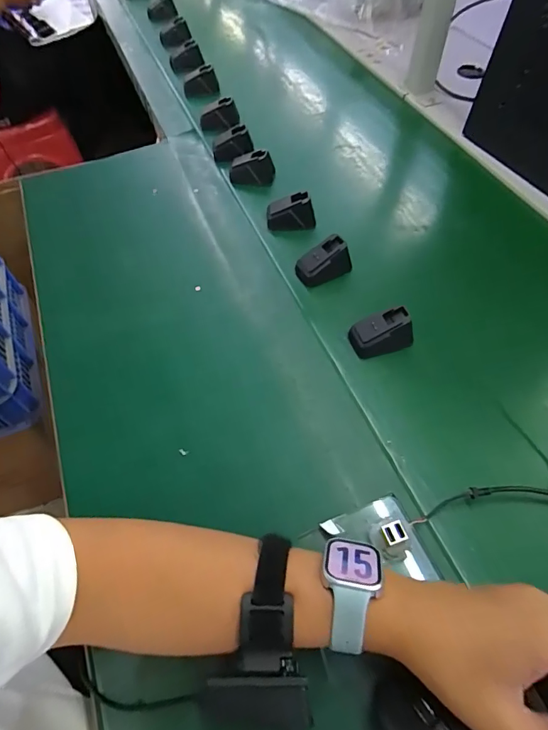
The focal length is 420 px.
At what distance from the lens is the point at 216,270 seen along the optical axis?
53.9cm

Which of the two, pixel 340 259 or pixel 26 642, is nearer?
pixel 26 642

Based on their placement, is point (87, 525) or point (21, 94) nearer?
point (87, 525)

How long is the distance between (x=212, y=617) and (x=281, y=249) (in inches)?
17.91

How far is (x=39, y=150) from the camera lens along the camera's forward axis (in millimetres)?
1290

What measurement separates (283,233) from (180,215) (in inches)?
5.93

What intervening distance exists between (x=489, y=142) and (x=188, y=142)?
482mm

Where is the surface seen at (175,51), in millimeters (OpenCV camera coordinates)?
(-210, -663, 888)

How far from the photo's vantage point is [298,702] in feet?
0.885

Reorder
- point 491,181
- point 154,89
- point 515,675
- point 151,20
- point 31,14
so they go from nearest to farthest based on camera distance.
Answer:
point 515,675 → point 491,181 → point 154,89 → point 151,20 → point 31,14

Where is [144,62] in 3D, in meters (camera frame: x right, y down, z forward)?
(-0.276, -0.643, 0.890)

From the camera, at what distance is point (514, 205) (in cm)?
56.1

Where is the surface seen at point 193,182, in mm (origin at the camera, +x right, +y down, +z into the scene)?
(-122, -277, 637)

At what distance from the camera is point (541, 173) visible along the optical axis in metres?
0.605

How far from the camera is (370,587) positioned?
10.78 inches

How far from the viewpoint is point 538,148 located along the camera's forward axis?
0.591 m

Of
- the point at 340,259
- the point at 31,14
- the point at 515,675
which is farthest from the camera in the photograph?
the point at 31,14

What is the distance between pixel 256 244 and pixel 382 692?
48.1 cm

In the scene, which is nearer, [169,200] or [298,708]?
[298,708]

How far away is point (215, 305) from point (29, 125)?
119.3cm

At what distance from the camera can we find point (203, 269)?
543 millimetres

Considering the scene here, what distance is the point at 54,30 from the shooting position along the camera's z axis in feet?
3.759
